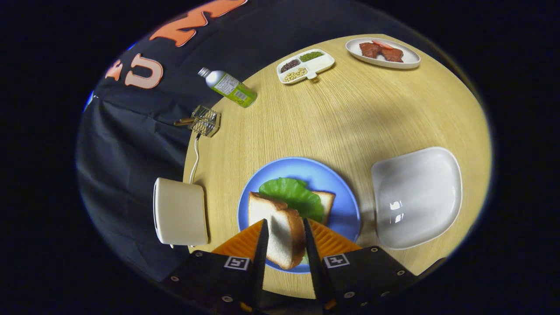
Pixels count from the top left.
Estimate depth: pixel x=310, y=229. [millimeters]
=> 120
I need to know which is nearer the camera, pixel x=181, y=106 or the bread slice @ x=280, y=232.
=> bread slice @ x=280, y=232
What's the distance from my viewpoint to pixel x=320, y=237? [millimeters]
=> 102
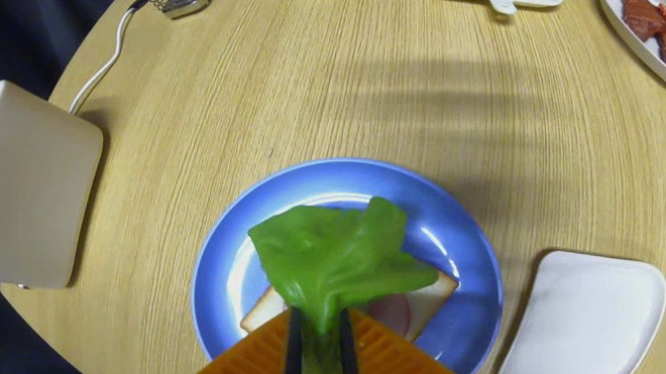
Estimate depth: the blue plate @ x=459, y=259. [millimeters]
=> 198
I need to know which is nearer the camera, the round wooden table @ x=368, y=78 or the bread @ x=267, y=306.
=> bread
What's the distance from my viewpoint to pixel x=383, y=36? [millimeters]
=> 284
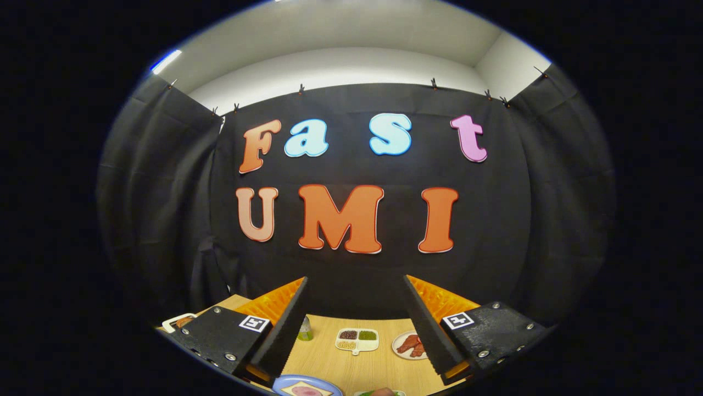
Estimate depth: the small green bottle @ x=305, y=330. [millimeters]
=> 458
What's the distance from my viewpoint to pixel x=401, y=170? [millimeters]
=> 709
